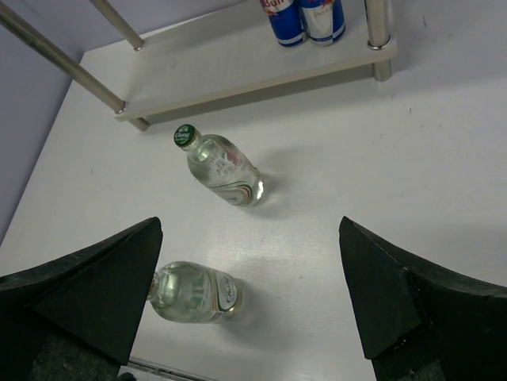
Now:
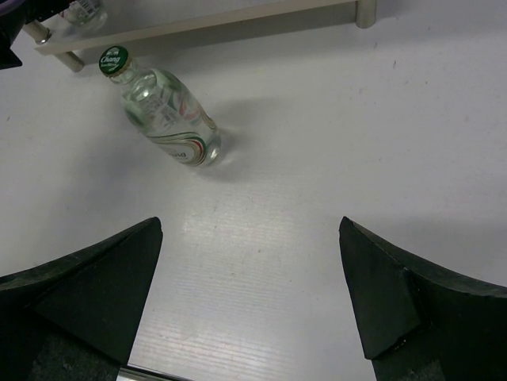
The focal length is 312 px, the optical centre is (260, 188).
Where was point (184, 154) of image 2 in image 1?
[235, 198]
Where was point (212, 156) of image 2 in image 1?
[258, 198]
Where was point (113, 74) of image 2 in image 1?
[184, 145]
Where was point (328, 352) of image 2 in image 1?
[364, 366]
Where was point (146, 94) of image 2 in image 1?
[206, 155]
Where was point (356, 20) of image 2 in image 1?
[374, 75]
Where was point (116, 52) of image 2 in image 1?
[186, 129]
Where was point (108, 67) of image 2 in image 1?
[180, 140]
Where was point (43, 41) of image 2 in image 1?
[120, 111]
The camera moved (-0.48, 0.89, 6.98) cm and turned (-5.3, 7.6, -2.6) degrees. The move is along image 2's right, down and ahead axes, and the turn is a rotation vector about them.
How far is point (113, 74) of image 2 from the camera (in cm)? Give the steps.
Match in image 1: (184, 145)
Lens distortion: small
Corrected for the turn = (184, 145) rotated by (5.3, -7.6, 2.6) degrees = (139, 108)
Disparity in y = 108 - 74 = 34 px
Pixels from centre = 108 - 188 = -80 px
Depth = (focal length × move down - pixels from centre × move ahead) / disparity = (312 × 0.89 - (-80) × 6.98) / 34 = (277.68 - (-558.4)) / 34 = 836.08 / 34 = 24.6 cm
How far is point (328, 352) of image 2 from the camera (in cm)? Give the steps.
Match in image 1: (364, 366)
Lens distortion: small
Corrected for the turn = (364, 366) rotated by (5.3, -7.6, 2.6) degrees = (309, 328)
Disparity in y = 328 - 352 = -24 px
Pixels from centre = 328 - 188 = 140 px
Depth = (focal length × move down - pixels from centre × move ahead) / disparity = (312 × 0.89 - 140 × 6.98) / (-24) = (277.68 - 977.2) / (-24) = -699.52 / (-24) = 29.1 cm
